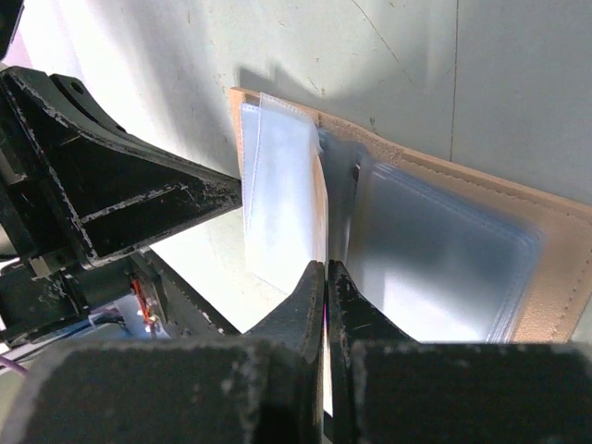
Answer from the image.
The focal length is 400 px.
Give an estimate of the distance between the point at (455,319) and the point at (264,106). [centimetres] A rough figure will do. approx. 11 centimetres
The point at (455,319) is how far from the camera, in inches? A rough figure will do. approx. 5 inches
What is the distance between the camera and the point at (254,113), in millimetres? approx. 176 millimetres
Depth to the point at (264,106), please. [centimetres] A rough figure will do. approx. 17 centimetres
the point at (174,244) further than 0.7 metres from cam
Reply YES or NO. NO
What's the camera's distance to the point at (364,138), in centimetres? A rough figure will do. approx. 14 centimetres
